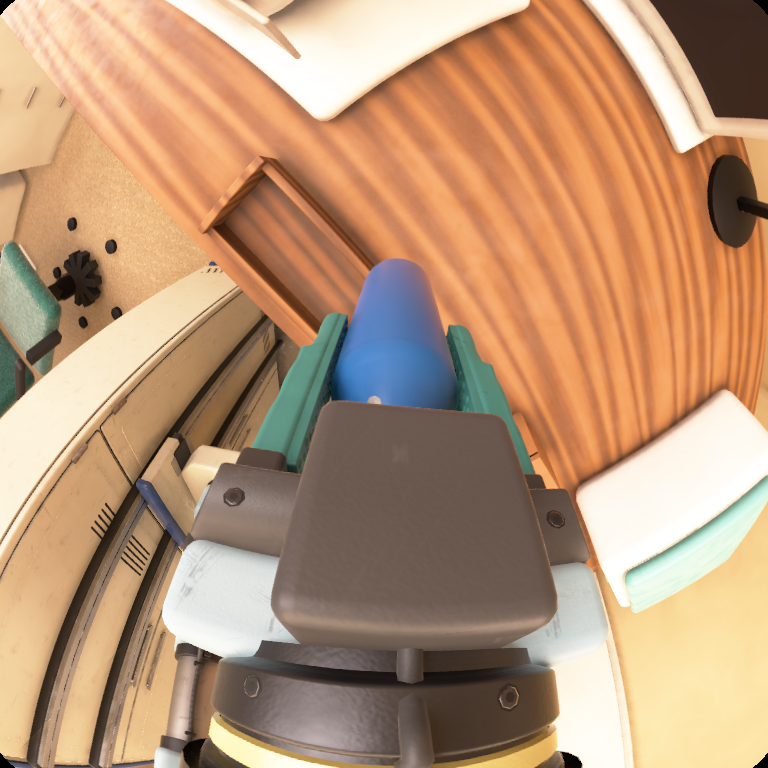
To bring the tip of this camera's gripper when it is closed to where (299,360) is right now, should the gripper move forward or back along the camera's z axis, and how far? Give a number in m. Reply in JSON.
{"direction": "back", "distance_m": 0.047}

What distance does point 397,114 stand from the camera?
0.26 m

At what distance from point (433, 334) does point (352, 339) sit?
3.3 cm

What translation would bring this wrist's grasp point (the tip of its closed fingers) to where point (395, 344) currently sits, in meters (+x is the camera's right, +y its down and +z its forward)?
(-0.003, 0.013, -0.054)

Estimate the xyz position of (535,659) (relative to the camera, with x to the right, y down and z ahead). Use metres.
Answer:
(0.025, 0.045, 0.034)

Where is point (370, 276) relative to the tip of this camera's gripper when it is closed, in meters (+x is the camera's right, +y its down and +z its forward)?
(-0.016, -0.046, 0.043)

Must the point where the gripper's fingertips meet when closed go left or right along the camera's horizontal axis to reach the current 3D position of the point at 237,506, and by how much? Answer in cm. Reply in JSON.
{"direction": "left", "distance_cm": 3.5}

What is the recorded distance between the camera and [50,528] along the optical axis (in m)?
0.20

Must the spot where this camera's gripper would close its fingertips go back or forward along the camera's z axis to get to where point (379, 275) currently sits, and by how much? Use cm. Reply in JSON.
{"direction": "forward", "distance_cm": 2.7}

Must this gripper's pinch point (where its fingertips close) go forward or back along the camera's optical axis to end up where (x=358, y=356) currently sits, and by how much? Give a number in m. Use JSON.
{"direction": "back", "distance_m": 0.053}

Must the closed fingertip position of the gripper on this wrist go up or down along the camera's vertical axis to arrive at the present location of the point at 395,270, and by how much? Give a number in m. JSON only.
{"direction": "up", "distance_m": 0.045}

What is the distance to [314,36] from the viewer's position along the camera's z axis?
0.596ft

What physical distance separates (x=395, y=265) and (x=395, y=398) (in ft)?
0.44

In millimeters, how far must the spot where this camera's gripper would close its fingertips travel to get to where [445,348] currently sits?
43

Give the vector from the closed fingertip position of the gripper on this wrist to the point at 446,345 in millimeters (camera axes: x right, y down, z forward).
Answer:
(20, 10, -31)

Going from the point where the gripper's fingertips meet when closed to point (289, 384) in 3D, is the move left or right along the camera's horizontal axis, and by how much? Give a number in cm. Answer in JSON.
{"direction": "left", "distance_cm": 3.9}

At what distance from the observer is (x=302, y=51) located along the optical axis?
0.631ft

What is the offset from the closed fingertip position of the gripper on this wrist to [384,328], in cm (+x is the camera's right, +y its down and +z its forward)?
(-0.7, 0.5, -4.4)

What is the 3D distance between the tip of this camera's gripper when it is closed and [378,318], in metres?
0.04

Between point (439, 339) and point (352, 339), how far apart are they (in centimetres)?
3.6
